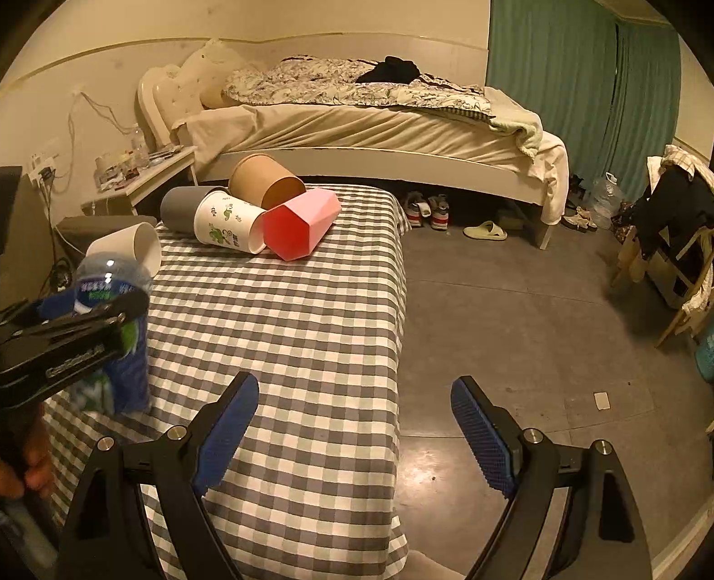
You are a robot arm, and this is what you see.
At what distance from the camera does the nightstand @ [143, 177] appear (mm)? Answer in JSON.
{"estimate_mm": 761}
Which is more close to camera, the bed @ [378, 127] or the spot at pixel [390, 310]? Answer in JSON.
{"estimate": "spot at pixel [390, 310]"}
Does the spot at pixel [341, 412] appear deeper in the image than the spot at pixel [172, 242]? Answer in JSON.
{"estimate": false}
What is the depth value of the spot at pixel [425, 70] (mm)? Answer in JSON.
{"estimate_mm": 1872}
What's the range from the camera to the spot at pixel [224, 294] (mm)? Answer in JSON.
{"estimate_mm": 269}
Tell me the distance from the viewpoint to the spot at pixel [228, 108]. In mm, please. Answer in JSON.
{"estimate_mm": 1059}
What distance is the spot at pixel [380, 155] from the camera at (mm)? Answer in JSON.
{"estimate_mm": 1072}
how far is it the bed @ [378, 127] to the spot at pixel [380, 155]
In mm, please. Answer in JSON.
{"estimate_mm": 124}
